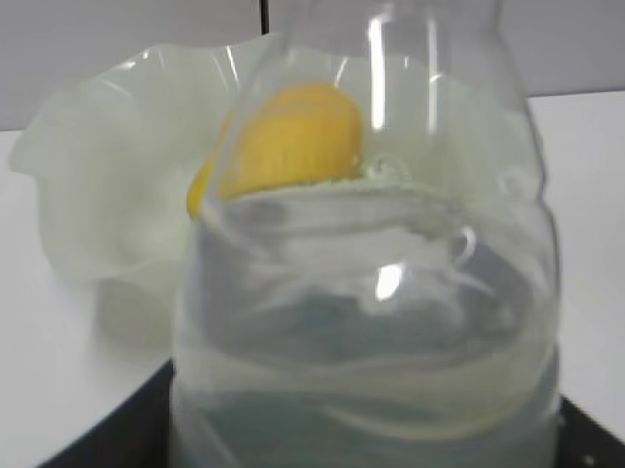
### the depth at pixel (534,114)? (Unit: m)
0.384 m

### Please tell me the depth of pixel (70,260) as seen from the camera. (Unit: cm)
20.5 cm

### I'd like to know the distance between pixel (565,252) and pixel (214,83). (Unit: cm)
19.4 cm

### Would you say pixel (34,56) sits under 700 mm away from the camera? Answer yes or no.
yes

